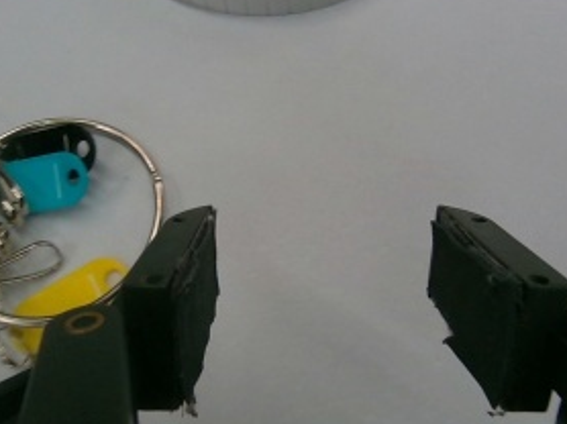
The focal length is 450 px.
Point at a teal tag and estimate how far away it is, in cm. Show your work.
Location: (52, 178)
Endpoints: (43, 155), (53, 209)
Apparent span = √((53 − 43)² + (209 − 155)²) = 55 px
Actual span ≈ 2.2 cm
Distance from the camera = focal length × actual span ÷ apparent span = 450 × 2.2 ÷ 55 = 18.0 cm
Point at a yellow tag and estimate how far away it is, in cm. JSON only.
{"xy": [84, 284], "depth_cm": 16.8}
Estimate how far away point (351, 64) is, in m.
0.202
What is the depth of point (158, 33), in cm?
21.1
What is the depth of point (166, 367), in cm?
7.2
